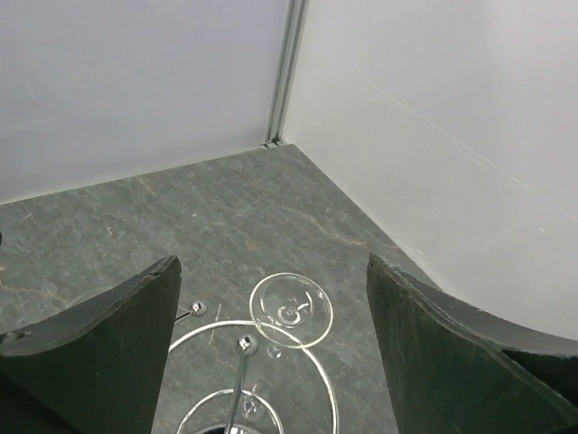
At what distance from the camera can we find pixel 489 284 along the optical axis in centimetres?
64.4

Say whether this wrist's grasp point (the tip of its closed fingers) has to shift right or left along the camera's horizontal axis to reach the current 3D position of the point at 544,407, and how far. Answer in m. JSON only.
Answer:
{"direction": "right", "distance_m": 0.042}

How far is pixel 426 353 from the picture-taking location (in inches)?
3.60

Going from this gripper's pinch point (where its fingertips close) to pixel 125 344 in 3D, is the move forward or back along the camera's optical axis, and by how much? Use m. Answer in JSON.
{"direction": "back", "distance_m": 0.056}

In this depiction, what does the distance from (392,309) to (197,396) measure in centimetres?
44.4

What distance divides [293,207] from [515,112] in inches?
16.12

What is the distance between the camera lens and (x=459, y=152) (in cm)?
62.9

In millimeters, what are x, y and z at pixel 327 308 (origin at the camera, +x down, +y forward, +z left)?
(144, 614, -60)

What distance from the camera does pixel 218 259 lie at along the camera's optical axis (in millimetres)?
656

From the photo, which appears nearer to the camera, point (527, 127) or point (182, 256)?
point (527, 127)

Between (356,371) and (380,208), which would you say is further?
(380,208)

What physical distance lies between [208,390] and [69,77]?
0.56m

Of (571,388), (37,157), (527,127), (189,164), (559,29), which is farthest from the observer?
(189,164)

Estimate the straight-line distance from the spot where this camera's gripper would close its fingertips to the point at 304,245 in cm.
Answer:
57.2

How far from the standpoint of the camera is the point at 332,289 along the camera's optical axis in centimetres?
65.6

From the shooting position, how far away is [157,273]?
120 millimetres

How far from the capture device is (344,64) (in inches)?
30.39

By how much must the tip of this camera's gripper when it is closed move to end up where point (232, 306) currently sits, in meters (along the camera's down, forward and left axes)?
(0.120, 0.445, 0.081)

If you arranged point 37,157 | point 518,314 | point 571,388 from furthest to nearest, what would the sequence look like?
point 37,157 → point 518,314 → point 571,388

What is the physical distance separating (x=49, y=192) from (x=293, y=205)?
0.49m

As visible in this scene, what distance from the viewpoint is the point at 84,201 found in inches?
27.38

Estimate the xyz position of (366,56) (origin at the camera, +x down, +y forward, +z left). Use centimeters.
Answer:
(-29.6, 72.4, -14.2)

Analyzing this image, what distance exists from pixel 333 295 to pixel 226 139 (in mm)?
492

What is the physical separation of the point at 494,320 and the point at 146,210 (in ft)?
2.28

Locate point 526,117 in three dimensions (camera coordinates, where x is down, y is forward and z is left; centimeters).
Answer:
(-13.6, 53.8, -32.3)

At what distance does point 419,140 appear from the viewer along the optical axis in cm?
68.2

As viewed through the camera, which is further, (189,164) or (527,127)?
(189,164)
